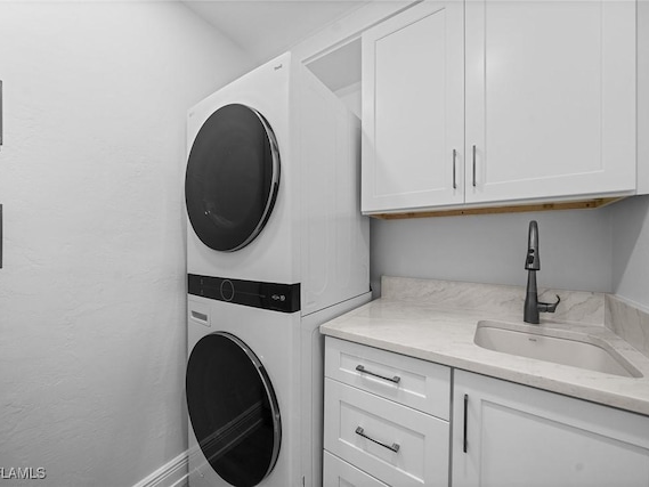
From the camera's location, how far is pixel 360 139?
1614 millimetres

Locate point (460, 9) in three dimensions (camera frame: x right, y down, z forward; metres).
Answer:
(0.57, -0.99, 1.22)

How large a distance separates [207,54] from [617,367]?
2.43 meters

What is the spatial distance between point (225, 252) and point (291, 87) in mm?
740

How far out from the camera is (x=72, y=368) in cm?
123

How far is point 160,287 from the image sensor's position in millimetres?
1505

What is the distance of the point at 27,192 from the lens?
1.11 meters

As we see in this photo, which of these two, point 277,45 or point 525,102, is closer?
point 525,102

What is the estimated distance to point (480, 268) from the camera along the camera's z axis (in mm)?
1545

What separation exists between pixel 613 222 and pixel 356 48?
1.59 m

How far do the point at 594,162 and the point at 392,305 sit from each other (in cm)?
106

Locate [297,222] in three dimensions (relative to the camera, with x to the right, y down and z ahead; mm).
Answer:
(-103, -78, 1125)

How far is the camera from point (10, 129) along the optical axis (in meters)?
1.08

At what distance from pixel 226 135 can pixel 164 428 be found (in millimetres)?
1503

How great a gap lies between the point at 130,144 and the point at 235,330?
39.5 inches

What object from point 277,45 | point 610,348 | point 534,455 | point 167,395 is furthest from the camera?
point 277,45

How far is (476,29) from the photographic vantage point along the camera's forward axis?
118 centimetres

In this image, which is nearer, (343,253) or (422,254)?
(343,253)

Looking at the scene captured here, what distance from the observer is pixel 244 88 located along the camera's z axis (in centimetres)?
124

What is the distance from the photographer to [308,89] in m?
1.20

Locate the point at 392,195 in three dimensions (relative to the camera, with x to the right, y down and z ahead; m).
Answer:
(0.34, -0.23, 1.42)

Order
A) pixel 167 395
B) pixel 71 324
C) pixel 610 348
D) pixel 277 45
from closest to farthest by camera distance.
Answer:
pixel 610 348 < pixel 71 324 < pixel 167 395 < pixel 277 45

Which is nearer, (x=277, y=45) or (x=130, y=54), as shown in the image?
(x=130, y=54)
